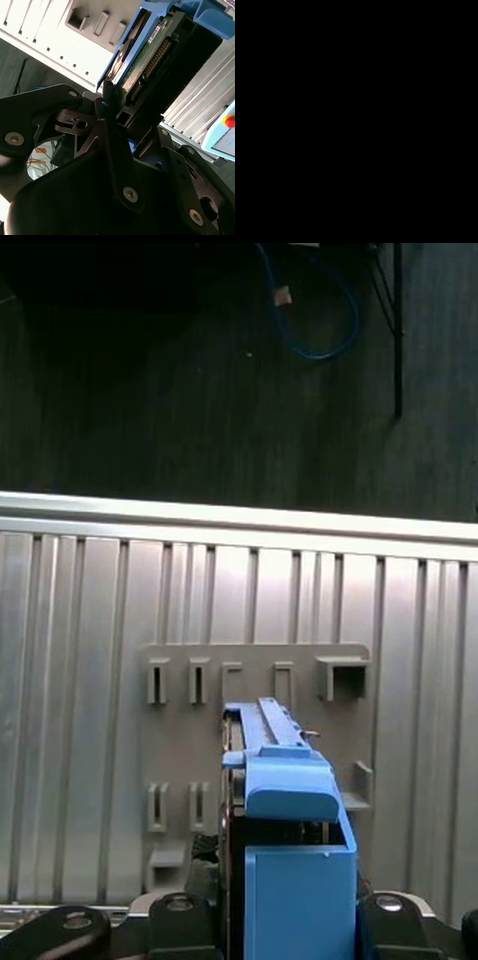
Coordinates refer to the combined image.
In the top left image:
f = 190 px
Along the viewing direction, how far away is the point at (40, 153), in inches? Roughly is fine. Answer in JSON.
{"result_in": 64}
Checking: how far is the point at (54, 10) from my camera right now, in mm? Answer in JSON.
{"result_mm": 458}
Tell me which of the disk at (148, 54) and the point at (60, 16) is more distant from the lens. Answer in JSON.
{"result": "point at (60, 16)"}
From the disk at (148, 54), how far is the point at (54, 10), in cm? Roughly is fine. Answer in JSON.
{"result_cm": 44}
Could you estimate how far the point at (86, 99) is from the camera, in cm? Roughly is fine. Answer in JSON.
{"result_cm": 12}
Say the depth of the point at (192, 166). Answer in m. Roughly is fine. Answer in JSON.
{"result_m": 0.11}
